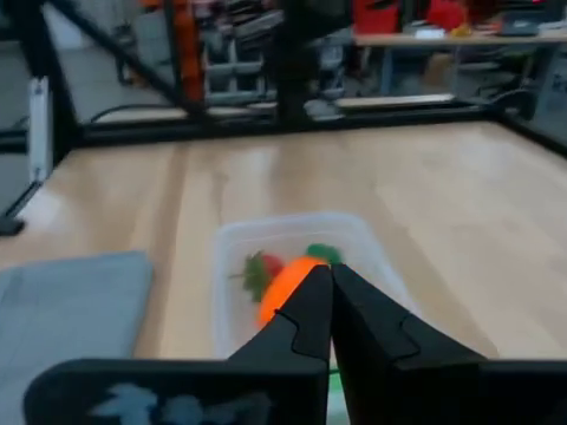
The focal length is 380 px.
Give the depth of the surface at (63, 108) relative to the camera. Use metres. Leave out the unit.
0.544

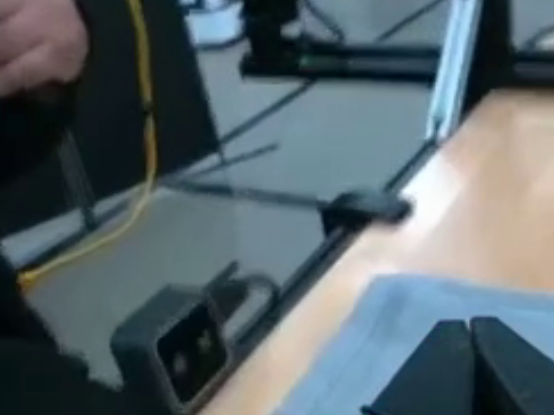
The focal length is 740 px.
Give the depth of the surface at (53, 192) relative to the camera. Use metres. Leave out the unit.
2.308

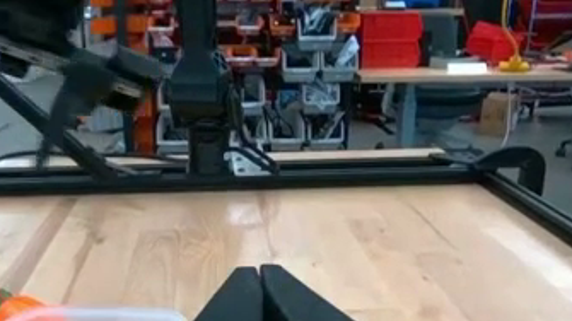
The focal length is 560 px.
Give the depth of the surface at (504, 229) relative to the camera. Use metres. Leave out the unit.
0.603

